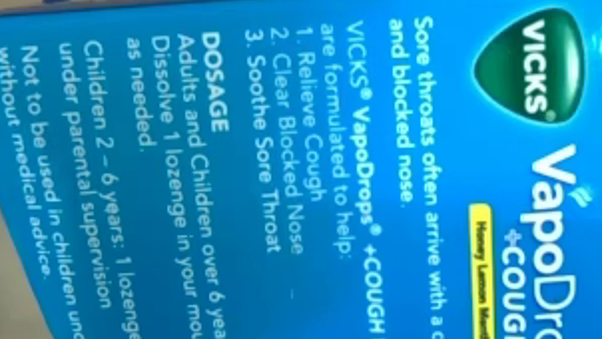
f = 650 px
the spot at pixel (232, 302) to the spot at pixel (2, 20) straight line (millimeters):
36
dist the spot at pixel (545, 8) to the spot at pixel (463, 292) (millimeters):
30
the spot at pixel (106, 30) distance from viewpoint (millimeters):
65
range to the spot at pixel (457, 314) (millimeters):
69
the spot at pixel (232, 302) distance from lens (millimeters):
71
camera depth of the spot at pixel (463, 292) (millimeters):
68
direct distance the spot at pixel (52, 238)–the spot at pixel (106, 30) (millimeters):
22
